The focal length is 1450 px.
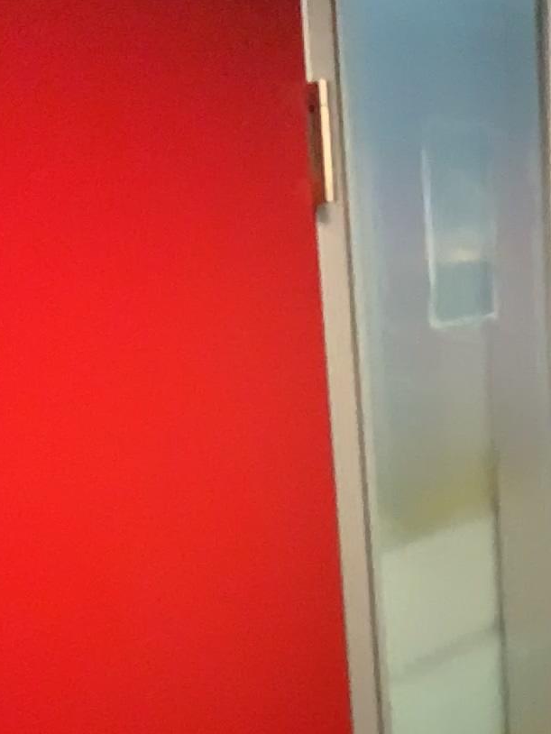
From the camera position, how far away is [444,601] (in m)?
1.95

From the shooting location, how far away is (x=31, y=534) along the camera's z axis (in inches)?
49.1

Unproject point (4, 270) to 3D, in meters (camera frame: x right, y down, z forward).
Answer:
(-0.22, -0.08, 1.23)

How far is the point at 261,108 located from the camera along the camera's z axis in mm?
1498

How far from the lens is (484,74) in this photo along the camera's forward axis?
203 centimetres

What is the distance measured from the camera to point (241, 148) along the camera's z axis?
1.47m

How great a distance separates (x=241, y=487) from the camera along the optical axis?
4.81ft

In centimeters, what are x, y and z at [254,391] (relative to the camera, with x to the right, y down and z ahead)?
(-2, 3, 149)

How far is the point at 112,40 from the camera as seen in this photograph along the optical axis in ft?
4.36

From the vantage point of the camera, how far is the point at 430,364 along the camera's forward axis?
1.99 m

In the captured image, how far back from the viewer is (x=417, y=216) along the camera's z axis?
2027 millimetres
